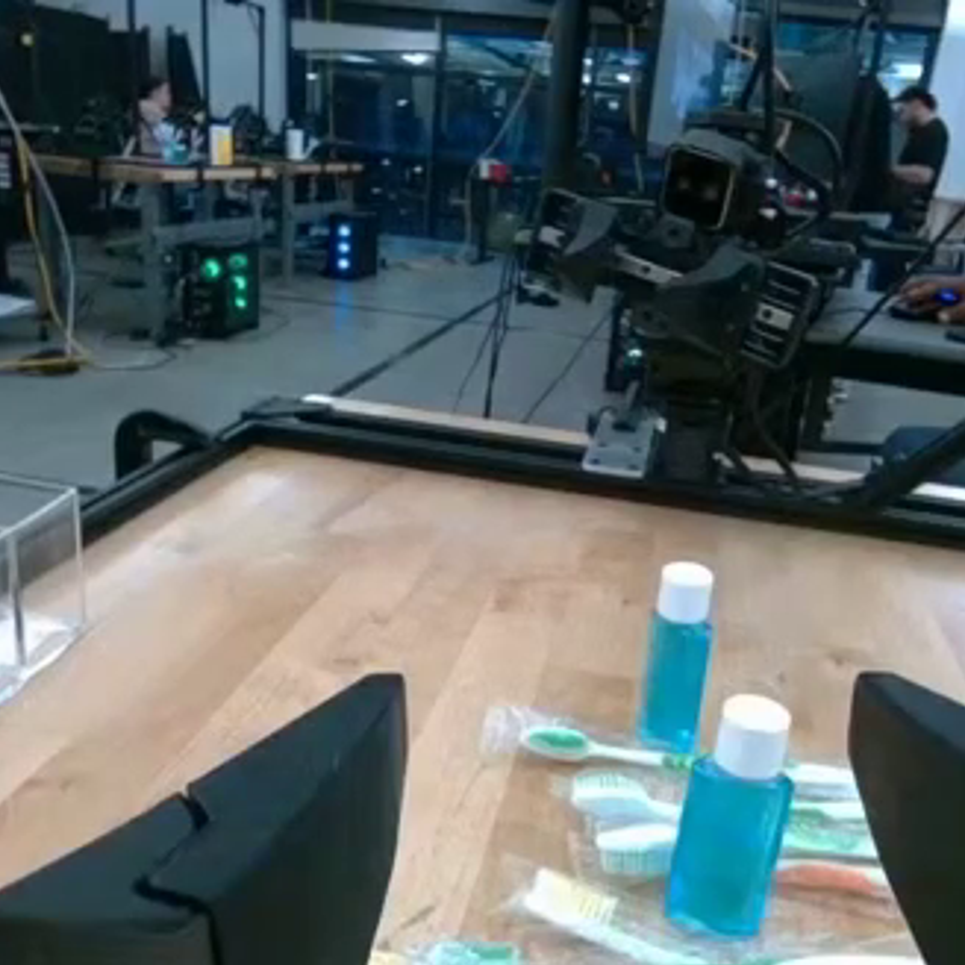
What side-to-side motion aligns the claw with the translucent blue plastic bottle at x=684, y=607 (cm)? Roughly is fine. Return JSON. Count left as positive.
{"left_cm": -5}
How much more must the gripper move forward for its fingers to be level with the translucent blue plastic bottle at x=684, y=607 (cm)? Roughly is fine. Return JSON.
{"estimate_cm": 28}
